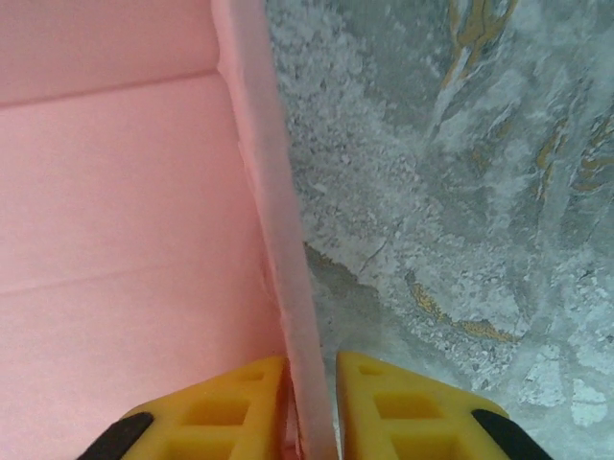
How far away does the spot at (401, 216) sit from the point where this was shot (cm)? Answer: Around 9.7cm
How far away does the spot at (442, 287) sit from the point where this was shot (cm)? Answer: Around 10.1cm
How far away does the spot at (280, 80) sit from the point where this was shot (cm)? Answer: Around 8.8cm
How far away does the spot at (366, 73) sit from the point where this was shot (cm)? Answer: Around 8.9cm
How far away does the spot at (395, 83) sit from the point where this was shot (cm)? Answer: Around 9.0cm
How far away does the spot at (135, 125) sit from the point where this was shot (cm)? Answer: Around 8.7cm
